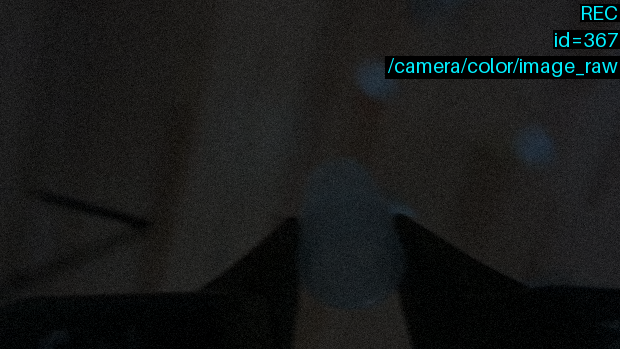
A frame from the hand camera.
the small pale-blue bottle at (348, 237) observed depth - 8.7 cm
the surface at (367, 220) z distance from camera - 9.1 cm
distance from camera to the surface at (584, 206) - 29.8 cm
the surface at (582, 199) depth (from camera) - 29.7 cm
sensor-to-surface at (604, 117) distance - 28.8 cm
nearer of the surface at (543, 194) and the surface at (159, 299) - the surface at (159, 299)
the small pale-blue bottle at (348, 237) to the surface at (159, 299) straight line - 5.8 cm
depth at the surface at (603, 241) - 30.0 cm
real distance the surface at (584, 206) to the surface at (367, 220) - 32.1 cm
